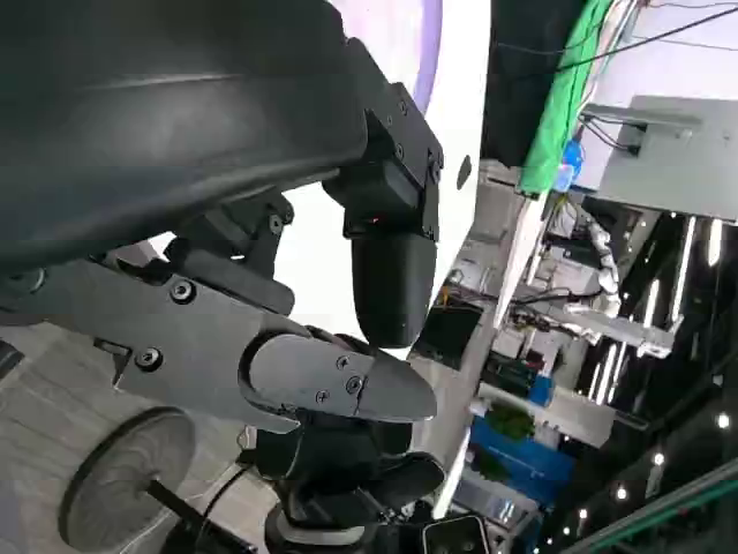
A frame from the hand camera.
In this image, the depth of pixel <378, 49> is roughly 13.6 inches.
Pixel <700, 154> and pixel <378, 49> sit about 37.4 inches from each other.
Measured point to point, pixel <539, 44> and pixel <586, 37> are 2.7 inches apart.
